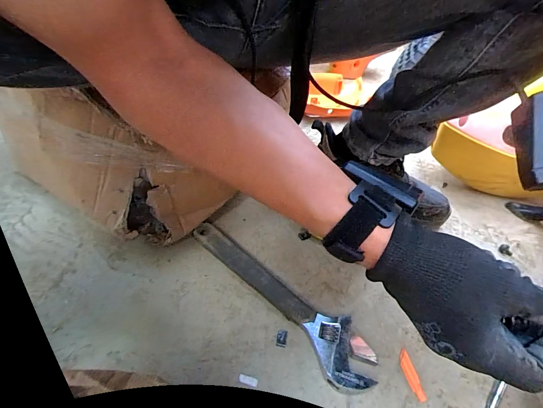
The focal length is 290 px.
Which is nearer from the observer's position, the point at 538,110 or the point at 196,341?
the point at 538,110

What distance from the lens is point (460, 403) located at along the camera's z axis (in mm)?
308

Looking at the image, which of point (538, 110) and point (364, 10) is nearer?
point (538, 110)

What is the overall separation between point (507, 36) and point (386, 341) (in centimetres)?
34.1

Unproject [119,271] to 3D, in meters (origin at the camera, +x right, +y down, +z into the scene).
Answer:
(-0.198, 0.088, 0.378)

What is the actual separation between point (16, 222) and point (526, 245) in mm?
802

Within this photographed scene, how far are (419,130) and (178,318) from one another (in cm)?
38.2

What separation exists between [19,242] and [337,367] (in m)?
0.45

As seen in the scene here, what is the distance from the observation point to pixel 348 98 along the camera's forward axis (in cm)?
82.6

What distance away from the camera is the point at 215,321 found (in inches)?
13.73

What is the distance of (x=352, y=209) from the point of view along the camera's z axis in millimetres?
200

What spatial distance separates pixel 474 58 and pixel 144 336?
1.508ft

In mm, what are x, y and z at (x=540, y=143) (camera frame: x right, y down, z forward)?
(193, -43, 208)

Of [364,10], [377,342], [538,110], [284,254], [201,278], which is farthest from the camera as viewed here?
[284,254]

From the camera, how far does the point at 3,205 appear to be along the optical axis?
43.2cm

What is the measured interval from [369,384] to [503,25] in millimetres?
372

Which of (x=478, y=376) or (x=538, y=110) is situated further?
(x=478, y=376)

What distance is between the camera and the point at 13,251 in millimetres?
391

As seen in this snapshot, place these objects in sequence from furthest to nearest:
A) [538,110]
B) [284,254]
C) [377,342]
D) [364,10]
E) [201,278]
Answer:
[284,254] > [201,278] > [377,342] > [364,10] > [538,110]

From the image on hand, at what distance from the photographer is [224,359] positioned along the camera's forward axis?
1.048 feet

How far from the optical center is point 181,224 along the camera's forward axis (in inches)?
15.96

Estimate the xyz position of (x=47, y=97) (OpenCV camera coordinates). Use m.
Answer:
(-0.237, -0.113, 0.307)

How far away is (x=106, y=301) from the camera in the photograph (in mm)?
347
